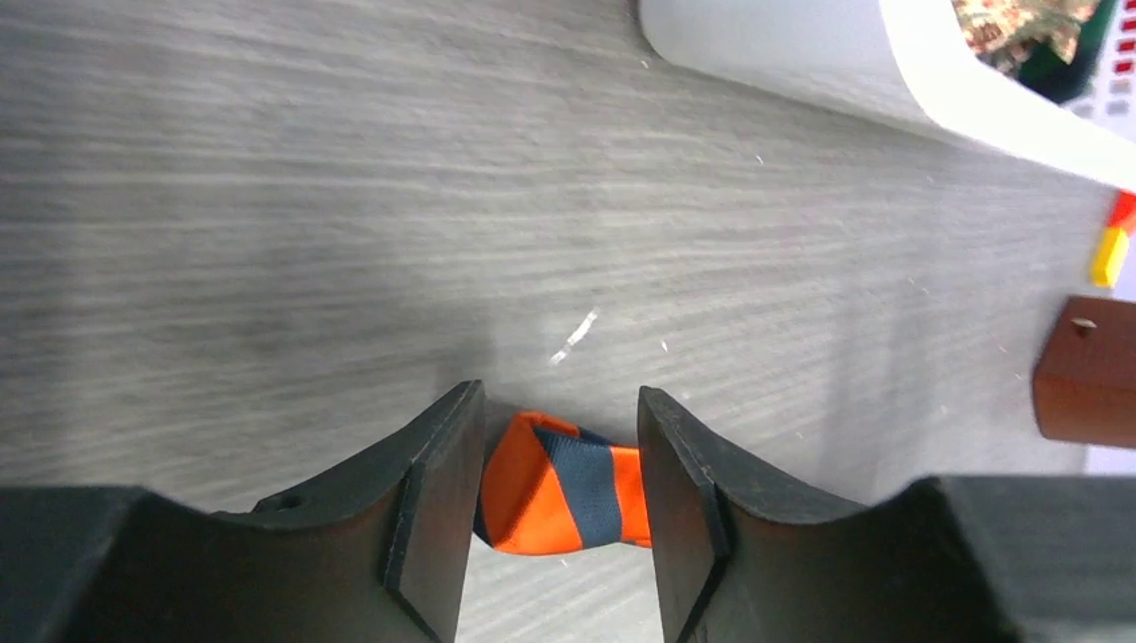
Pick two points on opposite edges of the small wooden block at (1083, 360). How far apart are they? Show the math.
Actual span ≈ 12.2 cm
Endpoints: (1083, 298), (1083, 442)
Apparent span = 442 - 298 = 144 px
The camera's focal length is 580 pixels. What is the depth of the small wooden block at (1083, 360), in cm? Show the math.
Distance = focal length · actual span / apparent span = 580 · 12.2 / 144 = 49.1 cm
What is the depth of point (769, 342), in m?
0.256
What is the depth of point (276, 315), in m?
0.140
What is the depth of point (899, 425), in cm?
34.3
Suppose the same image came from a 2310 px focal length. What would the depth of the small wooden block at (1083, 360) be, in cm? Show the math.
Distance = focal length · actual span / apparent span = 2310 · 12.2 / 144 = 195.7 cm
